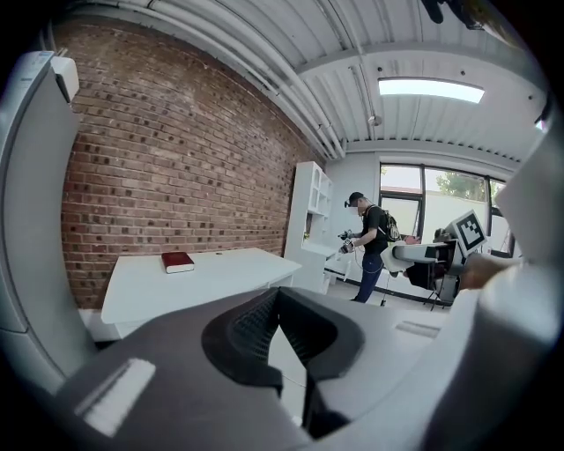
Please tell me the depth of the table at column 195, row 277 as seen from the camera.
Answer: Close to 61.4cm.
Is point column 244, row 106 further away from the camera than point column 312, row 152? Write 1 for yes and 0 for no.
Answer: 0
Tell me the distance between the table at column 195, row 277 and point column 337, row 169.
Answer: roughly 311.5cm
